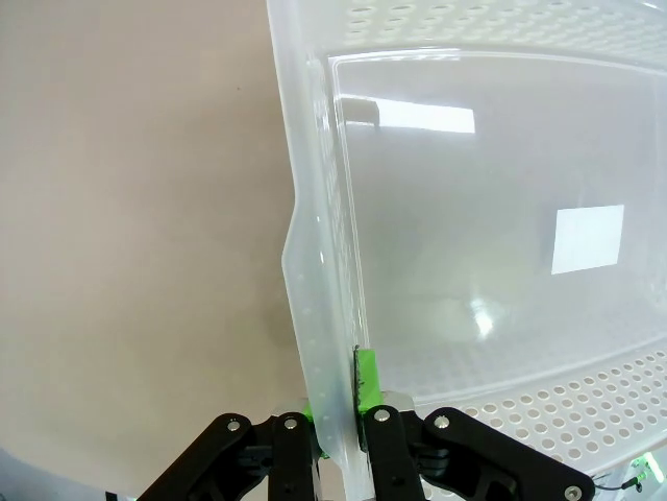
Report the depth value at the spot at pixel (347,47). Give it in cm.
14.8 centimeters
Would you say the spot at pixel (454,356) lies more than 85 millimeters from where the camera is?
yep
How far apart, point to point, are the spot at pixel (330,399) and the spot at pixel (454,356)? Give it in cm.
12.5 centimeters
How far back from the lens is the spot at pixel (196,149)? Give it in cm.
17.7 centimeters
